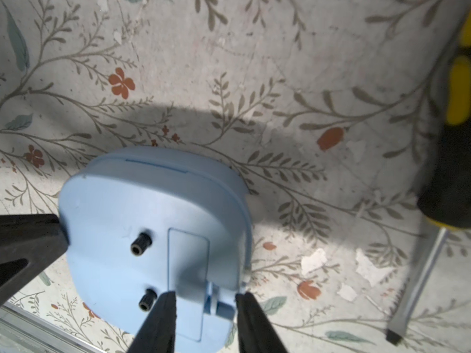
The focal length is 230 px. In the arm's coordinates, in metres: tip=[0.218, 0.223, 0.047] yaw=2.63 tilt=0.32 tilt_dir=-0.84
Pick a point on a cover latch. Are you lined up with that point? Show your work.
Cover latch: at (214, 297)
Going straight down, the gripper lands at: (214, 290)
Offset right in the picture: about -0.001 m
Offset up in the picture: about -0.005 m
Picture right, in the arm's axes = (cos(yaw), sin(yaw)) = (cos(2.63), sin(2.63)) = (-0.872, 0.490)
Picture up, in the arm's axes = (-sin(yaw), cos(yaw)) = (-0.490, -0.872)
Move = offset right * picture right + offset up * picture up = -0.001 * (-0.872, 0.490) + (-0.005) * (-0.490, -0.872) = (0.003, 0.004) m
New position = tip + move = (0.218, 0.223) + (0.003, 0.004) = (0.221, 0.227) m
Distance to move = sqrt(0.003^2 + 0.004^2) = 0.005 m
Lined up (within 0.02 m)? 0.005 < 0.02, so yes
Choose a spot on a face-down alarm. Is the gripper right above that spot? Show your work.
Face-down alarm: at (118, 214)
Going straight down, the gripper lands at: (214, 290)
Offset right in the picture: about -0.043 m
Offset up in the picture: about 0.030 m
Picture right, in the arm's axes = (cos(yaw), sin(yaw)) = (cos(2.63), sin(2.63)) = (-0.872, 0.490)
Picture up, in the arm's axes = (-sin(yaw), cos(yaw)) = (-0.490, -0.872)
Move = offset right * picture right + offset up * picture up = -0.043 * (-0.872, 0.490) + 0.030 * (-0.490, -0.872) = (0.023, -0.047) m
New position = tip + move = (0.218, 0.223) + (0.023, -0.047) = (0.241, 0.176) m
Distance to move = sqrt(0.023^2 + (-0.047)^2) = 0.052 m
Lined up (within 0.02 m)? 0.052 >= 0.02, so no
